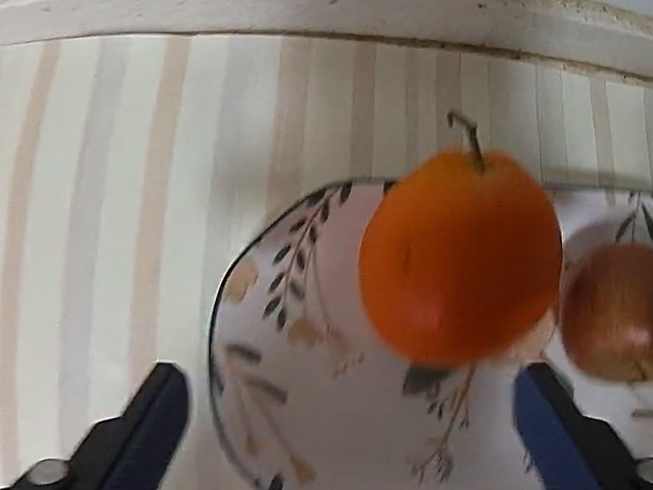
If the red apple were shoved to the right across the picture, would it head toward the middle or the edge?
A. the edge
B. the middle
A
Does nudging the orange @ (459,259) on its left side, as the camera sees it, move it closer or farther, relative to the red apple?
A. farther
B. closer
B
